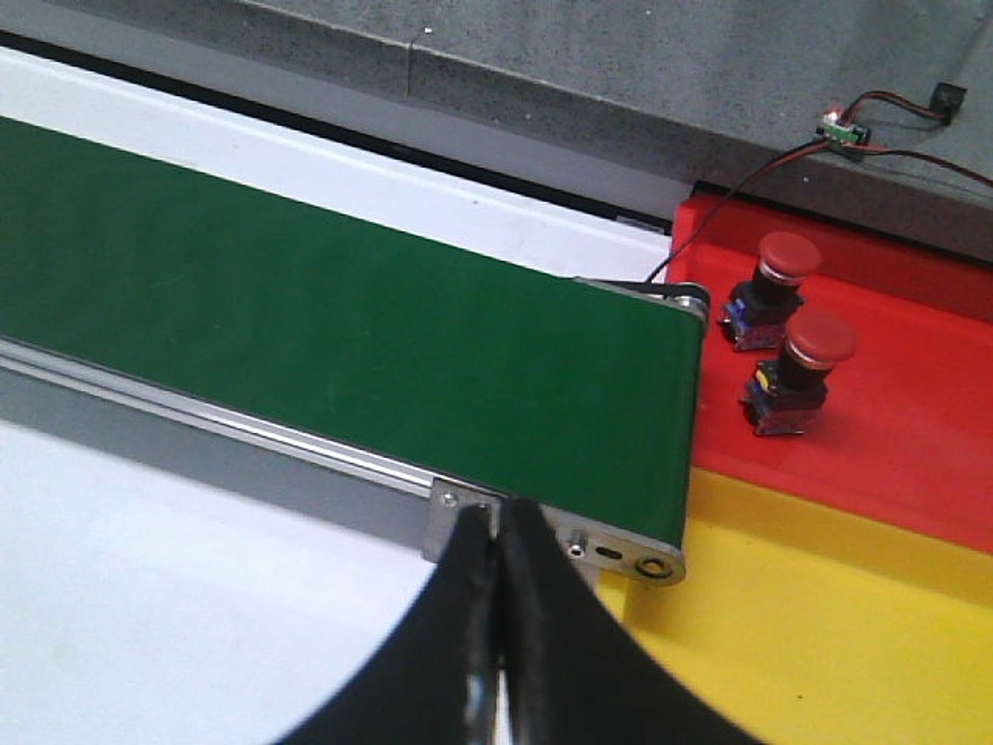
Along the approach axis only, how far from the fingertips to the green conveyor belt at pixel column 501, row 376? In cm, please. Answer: 24.9 cm.
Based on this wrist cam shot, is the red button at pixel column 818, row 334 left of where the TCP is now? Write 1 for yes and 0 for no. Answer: 0
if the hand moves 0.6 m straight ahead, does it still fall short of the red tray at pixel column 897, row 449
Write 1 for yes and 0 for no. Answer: 0
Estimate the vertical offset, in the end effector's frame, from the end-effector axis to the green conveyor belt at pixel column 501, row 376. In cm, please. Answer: Shift 7.0 cm down.
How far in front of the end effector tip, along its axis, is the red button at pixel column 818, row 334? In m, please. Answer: 0.297 m in the pointing direction.
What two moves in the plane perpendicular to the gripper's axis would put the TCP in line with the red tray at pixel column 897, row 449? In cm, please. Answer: Go 24.2 cm right and 14.7 cm down.
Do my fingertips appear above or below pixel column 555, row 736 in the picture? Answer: In the picture, the fingertips are above pixel column 555, row 736.
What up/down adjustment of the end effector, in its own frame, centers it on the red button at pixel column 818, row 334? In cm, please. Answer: Move 6.5 cm down.
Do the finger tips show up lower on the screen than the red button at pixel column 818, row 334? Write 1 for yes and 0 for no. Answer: 1.
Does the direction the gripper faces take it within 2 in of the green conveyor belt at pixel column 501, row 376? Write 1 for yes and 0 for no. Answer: 0
